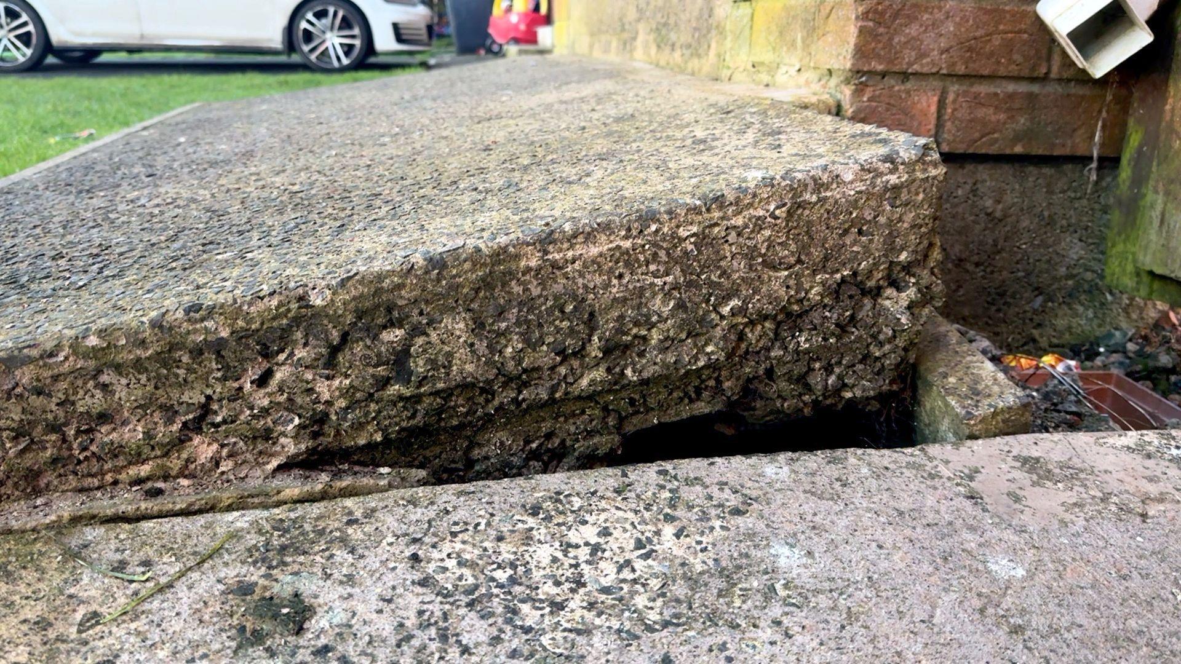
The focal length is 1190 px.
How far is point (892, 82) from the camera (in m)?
1.069
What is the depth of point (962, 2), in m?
1.039
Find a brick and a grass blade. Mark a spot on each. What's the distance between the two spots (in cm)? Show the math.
Brick: pixel (1033, 120), depth ~ 109.4 cm
Grass blade: pixel (165, 581), depth ~ 68.6 cm
Difference in the image plane ~ 73.5 cm
Depth difference = 109.4 - 68.6 = 40.8 cm
Distance = sqrt(difference in the image plane**2 + depth difference**2) = sqrt(73.5**2 + 40.8**2) = 84.1 cm
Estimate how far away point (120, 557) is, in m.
0.704
